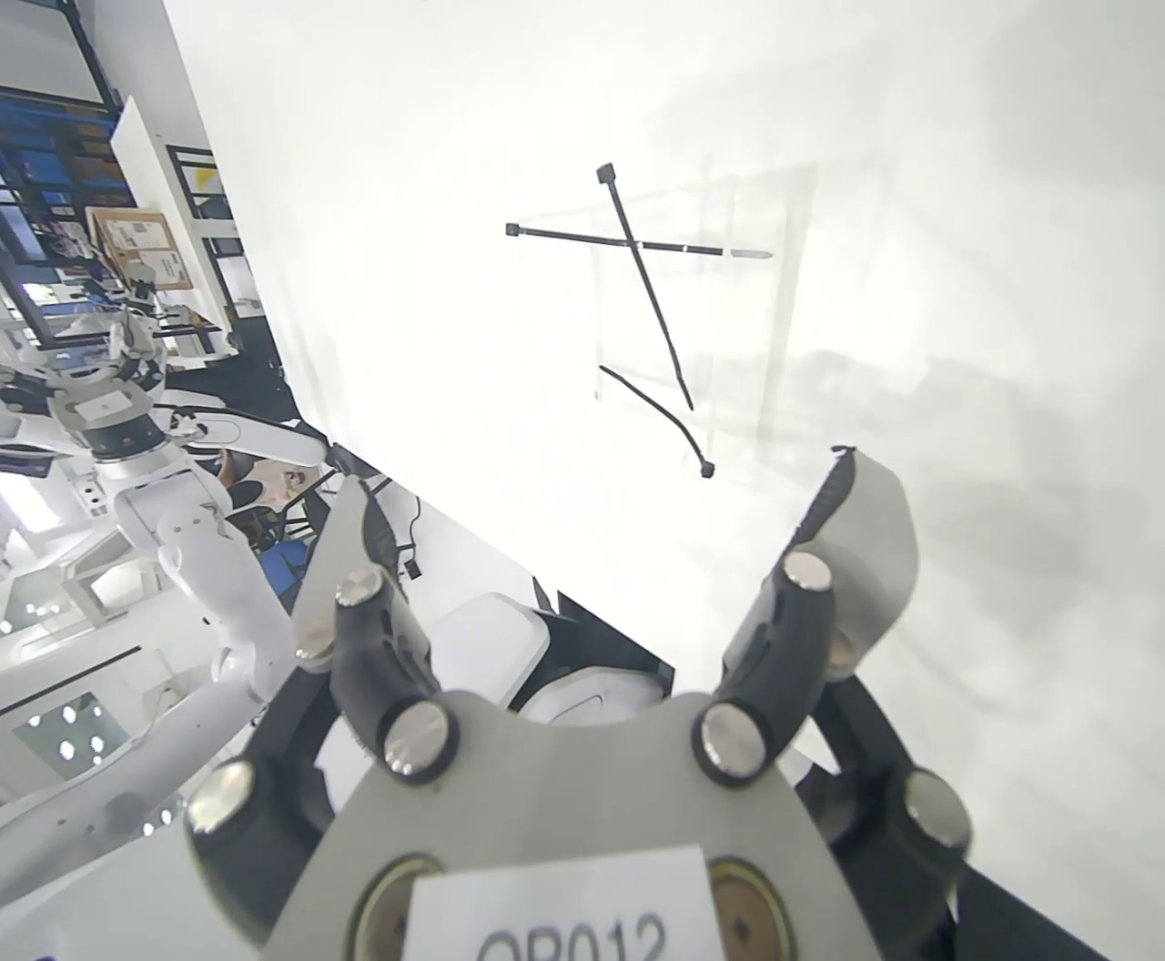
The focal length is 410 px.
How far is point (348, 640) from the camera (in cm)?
7.4
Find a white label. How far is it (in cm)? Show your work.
Location: (644, 905)
Endpoints: (410, 903), (712, 903)
Size in the image = 712 − 410 = 302 px
Real size ≈ 3.3 cm
Distance from the camera = focal length × real size / size in the image = 410 × 3.3 / 302 = 4.5 cm
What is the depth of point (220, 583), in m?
0.549
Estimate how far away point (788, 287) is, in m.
0.147
